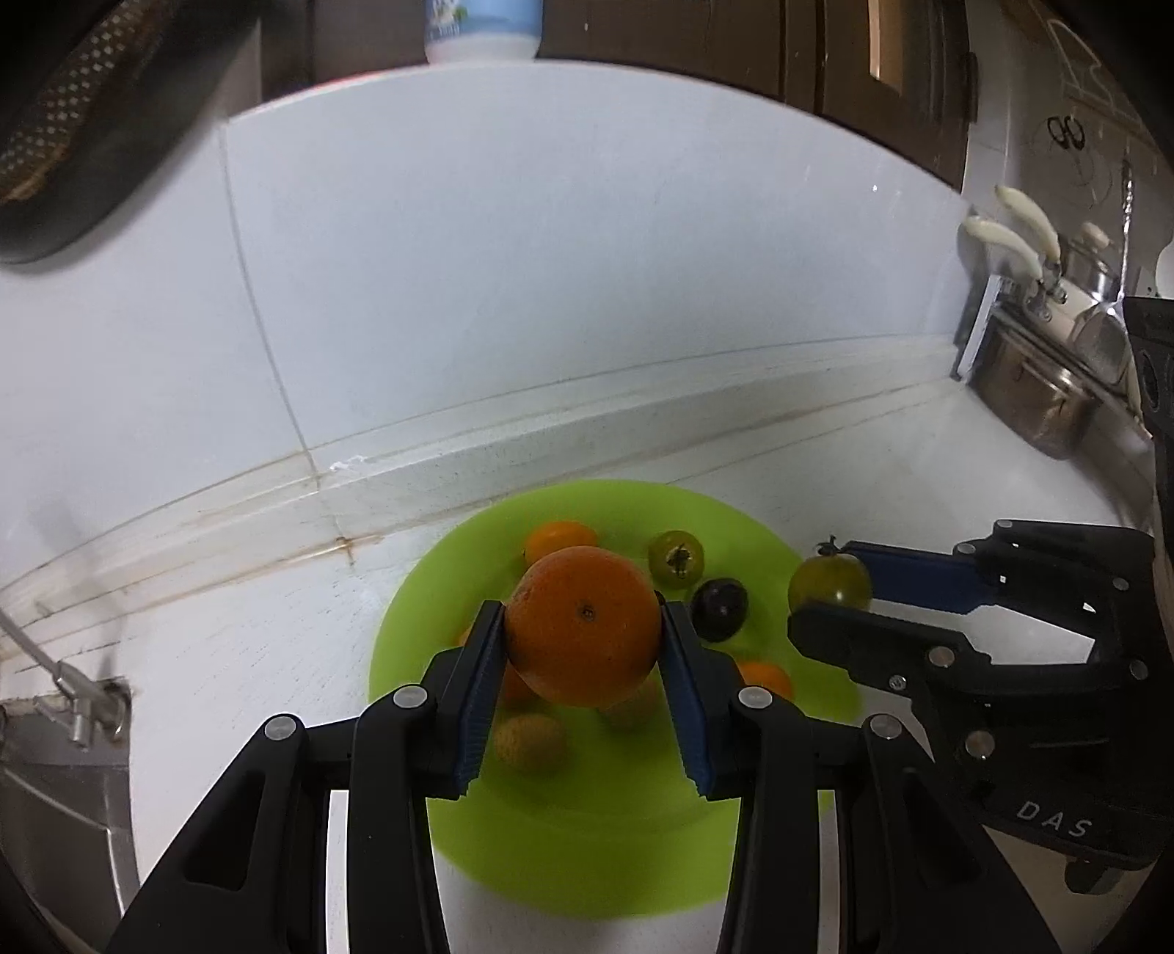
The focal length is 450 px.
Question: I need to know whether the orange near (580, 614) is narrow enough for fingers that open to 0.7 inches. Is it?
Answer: No.

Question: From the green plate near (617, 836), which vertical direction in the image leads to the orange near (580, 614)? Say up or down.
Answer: up

